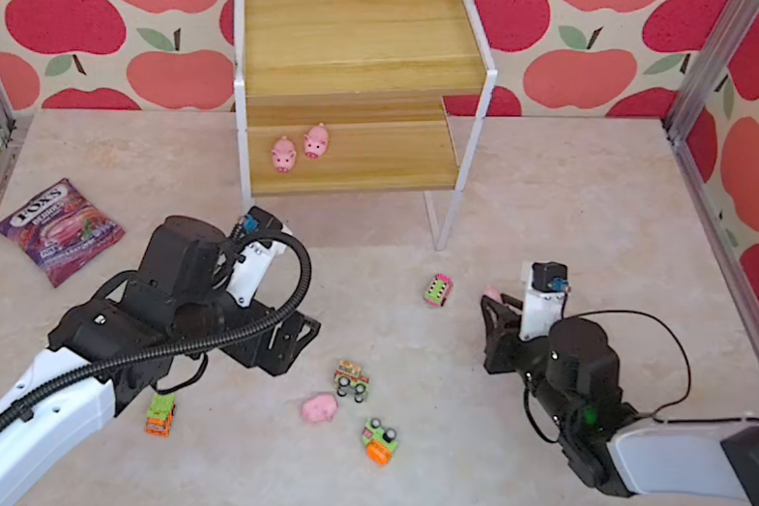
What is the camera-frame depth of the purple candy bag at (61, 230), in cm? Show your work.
Real span ≈ 11.8 cm
Edges: (33, 259), (89, 200)
Span in the image = sqrt((89 - 33)^2 + (259 - 200)^2) = 81 px
Focal length ≈ 710 px
Depth = focal length * real span / span in the image = 710 * 11.8 / 81 = 103.4 cm
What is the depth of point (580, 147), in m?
1.208
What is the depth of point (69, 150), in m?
1.203
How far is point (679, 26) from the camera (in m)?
1.125
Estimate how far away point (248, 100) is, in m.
0.796
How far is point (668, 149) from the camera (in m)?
1.210
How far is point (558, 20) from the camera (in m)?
1.129
